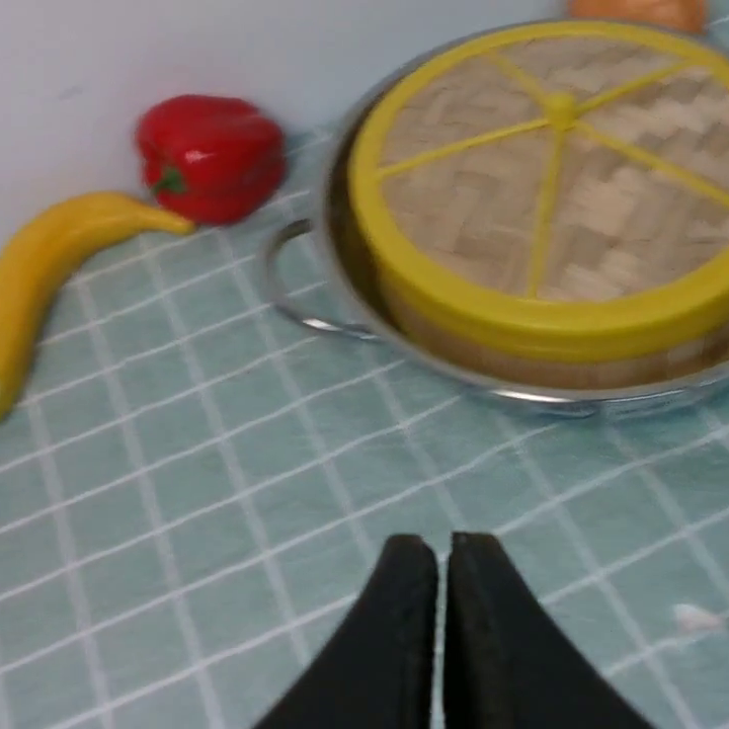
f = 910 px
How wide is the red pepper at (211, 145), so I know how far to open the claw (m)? 0.087 m
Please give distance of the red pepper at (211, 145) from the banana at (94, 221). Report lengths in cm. 9.6 cm
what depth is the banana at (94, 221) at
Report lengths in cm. 57.8 cm
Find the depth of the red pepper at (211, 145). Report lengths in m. 0.545 m
